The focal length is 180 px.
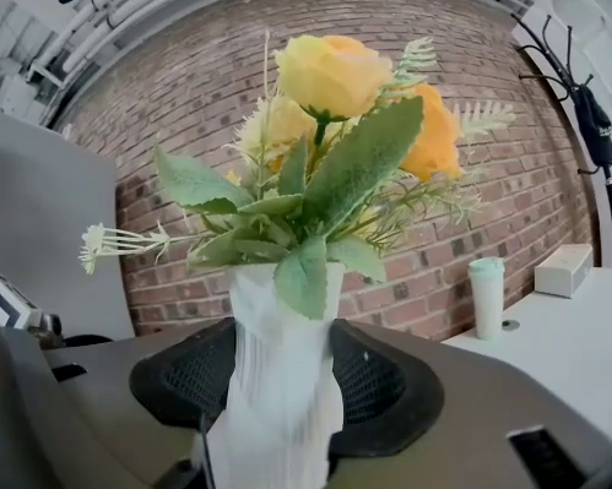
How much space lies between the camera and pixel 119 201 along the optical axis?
0.470 meters

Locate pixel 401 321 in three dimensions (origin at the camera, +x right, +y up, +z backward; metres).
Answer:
(0.246, -0.197, -0.442)

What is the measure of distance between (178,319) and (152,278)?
15.4 centimetres

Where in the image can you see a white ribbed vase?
(276, 409)

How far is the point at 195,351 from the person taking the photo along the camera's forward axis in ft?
0.193

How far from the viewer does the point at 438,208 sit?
0.440 metres

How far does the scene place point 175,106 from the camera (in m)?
0.460

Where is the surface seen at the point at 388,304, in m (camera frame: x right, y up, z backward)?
(0.205, -0.149, -0.443)

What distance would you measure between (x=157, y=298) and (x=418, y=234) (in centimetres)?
76.8

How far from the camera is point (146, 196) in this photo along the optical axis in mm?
463

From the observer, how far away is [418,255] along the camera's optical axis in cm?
44.1

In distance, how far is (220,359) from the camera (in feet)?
0.250

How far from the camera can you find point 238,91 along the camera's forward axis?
1.485 ft

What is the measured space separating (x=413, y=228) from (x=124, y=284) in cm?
92.4

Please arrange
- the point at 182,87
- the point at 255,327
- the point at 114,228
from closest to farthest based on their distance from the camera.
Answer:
the point at 255,327 < the point at 114,228 < the point at 182,87

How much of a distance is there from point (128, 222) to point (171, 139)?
0.330m

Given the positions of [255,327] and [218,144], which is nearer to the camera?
[255,327]

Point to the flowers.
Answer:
(336, 128)
